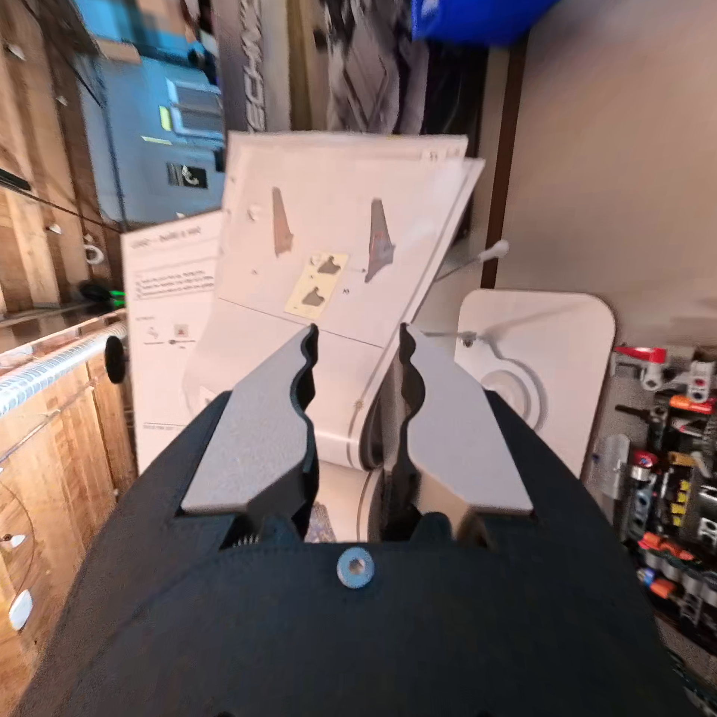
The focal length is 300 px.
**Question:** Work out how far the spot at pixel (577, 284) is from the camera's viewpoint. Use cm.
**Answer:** 25.4 centimetres, roughly.

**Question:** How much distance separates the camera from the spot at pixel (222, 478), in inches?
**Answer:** The spot at pixel (222, 478) sits about 2.6 inches away.

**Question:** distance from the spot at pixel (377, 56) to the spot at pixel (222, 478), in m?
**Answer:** approx 0.382 metres

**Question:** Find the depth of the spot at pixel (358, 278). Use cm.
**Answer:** The camera is 19.7 centimetres from the spot at pixel (358, 278).

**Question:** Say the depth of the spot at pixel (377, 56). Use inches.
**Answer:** Depth: 11.1 inches.

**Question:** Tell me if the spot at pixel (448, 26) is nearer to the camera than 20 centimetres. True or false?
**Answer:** False.

